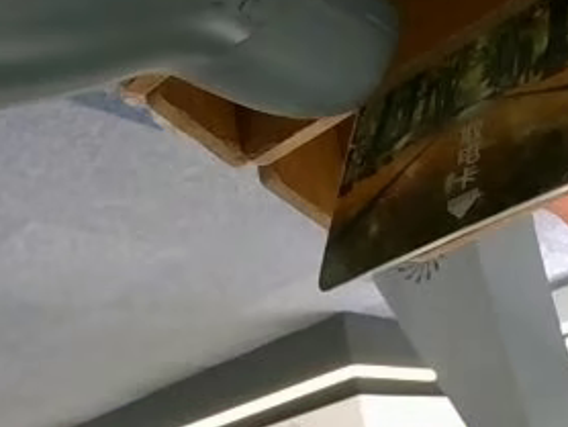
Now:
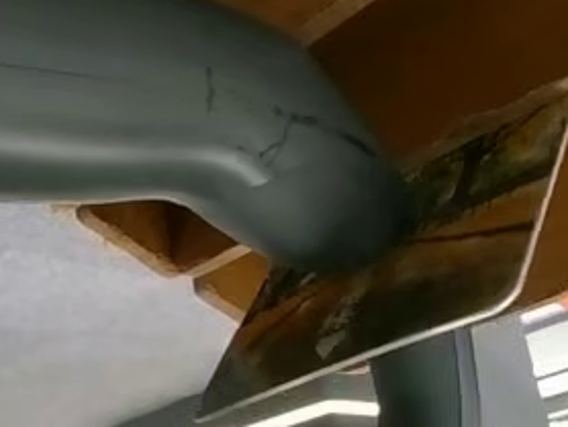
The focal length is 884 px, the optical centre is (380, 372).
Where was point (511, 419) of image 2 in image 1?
[539, 372]
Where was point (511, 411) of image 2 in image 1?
[538, 365]
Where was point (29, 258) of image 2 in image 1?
[50, 230]
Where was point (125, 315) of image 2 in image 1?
[147, 286]
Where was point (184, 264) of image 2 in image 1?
[253, 151]
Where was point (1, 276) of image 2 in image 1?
[23, 250]
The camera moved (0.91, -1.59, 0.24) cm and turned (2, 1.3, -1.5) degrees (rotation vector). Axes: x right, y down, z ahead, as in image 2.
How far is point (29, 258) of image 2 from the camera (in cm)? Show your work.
Match in image 1: (50, 230)
Lens distortion: small
Without the rotation = (50, 230) rotated by (-2, -1.3, 1.5) degrees = (32, 252)
Shift in y = 252 - 258 = -6 px, too small to triangulate
Estimated depth ≈ 216.2 cm
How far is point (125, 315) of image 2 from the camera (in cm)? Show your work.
Match in image 1: (147, 286)
Lens distortion: small
Without the rotation = (147, 286) rotated by (-2, -1.3, 1.5) degrees = (128, 310)
Shift in y = 310 - 315 = -5 px, too small to triangulate
Estimated depth ≈ 254.2 cm
